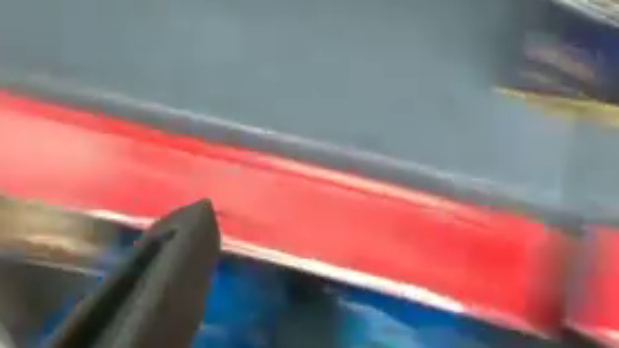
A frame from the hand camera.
<question>How far is point (268, 217) to point (439, 295) (mm)? Tell me briefly.</question>
<answer>About 74 mm, straight-line.</answer>
<question>distance camera point (90, 320)
Give it in mm. Tell me briefly.</question>
<answer>Maybe 97 mm.</answer>
<question>Tell me whether point (606, 197) is closer to the camera than point (370, 105). Reply YES or NO.</question>
<answer>YES</answer>
<question>I'd like the distance from the camera to point (268, 217). Give it in mm. Tell me briefly.</question>
<answer>About 297 mm.</answer>
